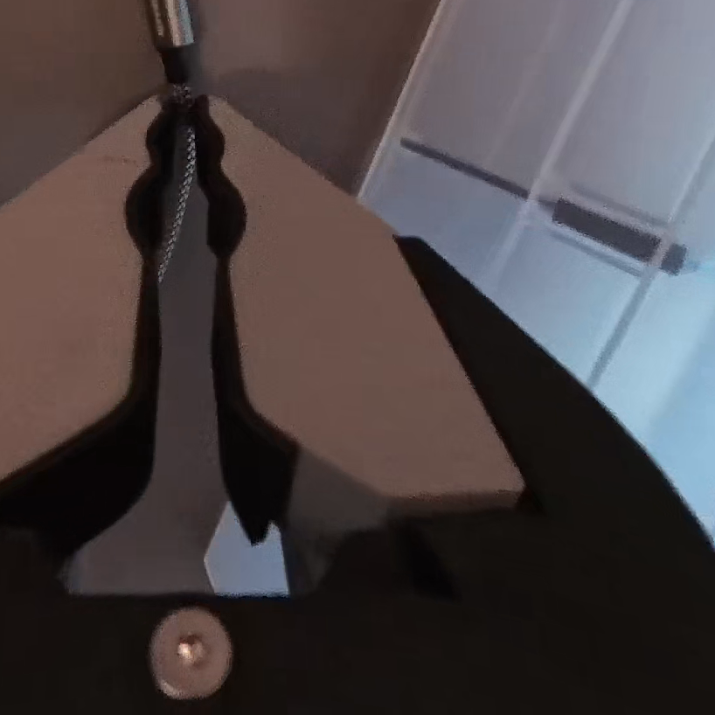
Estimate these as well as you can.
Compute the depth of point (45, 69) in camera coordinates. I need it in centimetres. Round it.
12 cm
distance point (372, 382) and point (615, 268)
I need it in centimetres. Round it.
7 cm
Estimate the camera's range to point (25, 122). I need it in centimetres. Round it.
12 cm
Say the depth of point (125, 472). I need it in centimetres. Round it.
7 cm
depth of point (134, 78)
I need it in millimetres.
133 mm
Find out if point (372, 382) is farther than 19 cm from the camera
no
